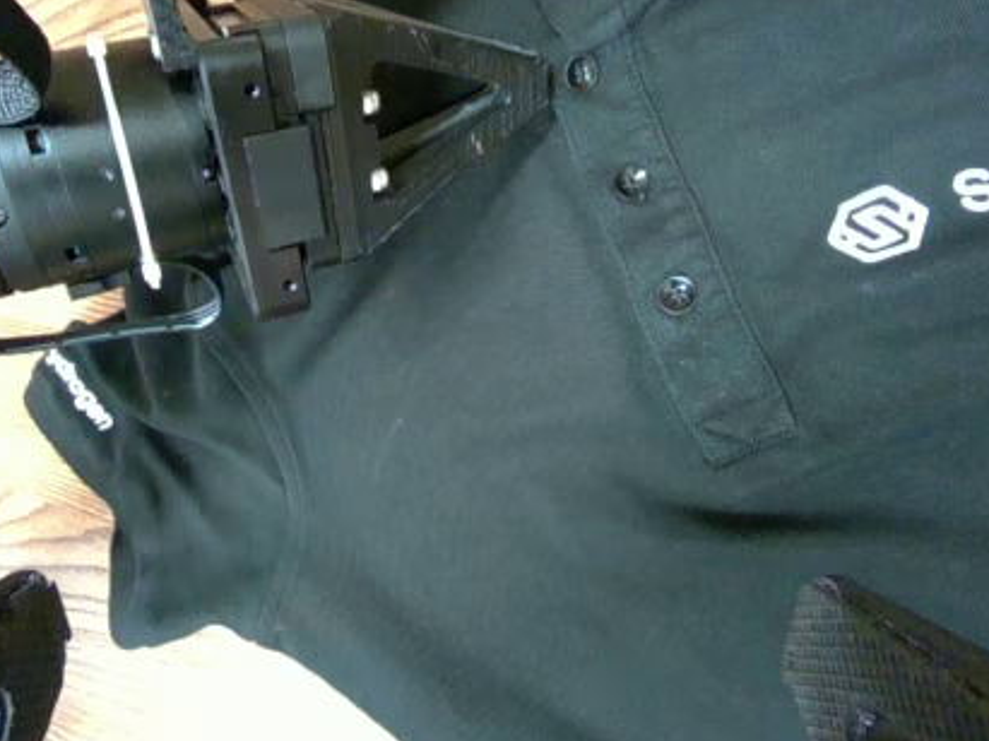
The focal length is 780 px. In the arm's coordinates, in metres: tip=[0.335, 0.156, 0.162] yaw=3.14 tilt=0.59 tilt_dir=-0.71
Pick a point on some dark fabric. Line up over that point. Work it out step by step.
Dark fabric: at (499, 484)
Where the gripper would land: (672, 414)
Gap right in the picture ~ -0.060 m
Gap up in the picture ~ -0.031 m
Picture right, in the arm's axes = (cos(yaw), sin(yaw)) = (cos(3.14), sin(3.14)) = (-1.000, 0.002)
Picture up, in the arm's axes = (-sin(yaw), cos(yaw)) = (-0.002, -1.000)
Move = gap right * picture right + gap up * picture up = -0.060 * (-1.000, 0.002) + (-0.031) * (-0.002, -1.000) = (0.060, 0.031) m
New position = tip + move = (0.335, 0.156) + (0.060, 0.031) = (0.395, 0.187) m
Distance to move = sqrt(0.060**2 + 0.031**2) = 0.068 m
Lined up already (within 0.02 m)? 0.068 >= 0.02, so no
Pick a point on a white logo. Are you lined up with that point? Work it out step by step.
White logo: at (879, 222)
Where the gripper would land: (672, 414)
Gap right in the picture ~ 0.054 m
Gap up in the picture ~ 0.058 m
Picture right, in the arm's axes = (cos(yaw), sin(yaw)) = (cos(3.14), sin(3.14)) = (-1.000, 0.002)
Picture up, in the arm's axes = (-sin(yaw), cos(yaw)) = (-0.002, -1.000)
Move = gap right * picture right + gap up * picture up = 0.054 * (-1.000, 0.002) + 0.058 * (-0.002, -1.000) = (-0.054, -0.058) m
New position = tip + move = (0.335, 0.156) + (-0.054, -0.058) = (0.281, 0.098) m
Distance to move = sqrt((-0.054)**2 + (-0.058)**2) = 0.079 m
Lined up (within 0.02 m)? 0.079 >= 0.02, so no
